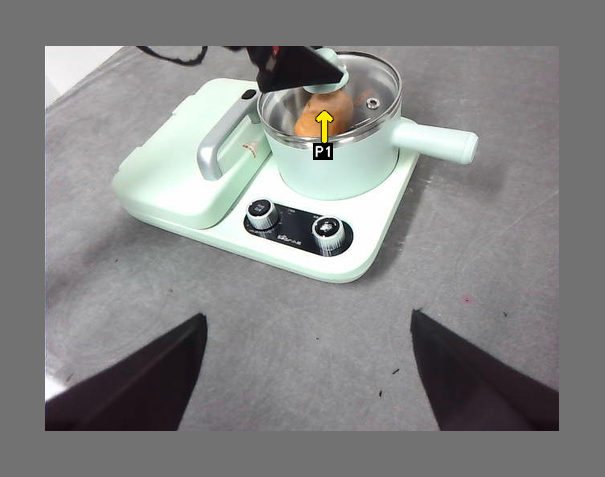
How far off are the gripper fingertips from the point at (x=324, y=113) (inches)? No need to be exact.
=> ~12 inches
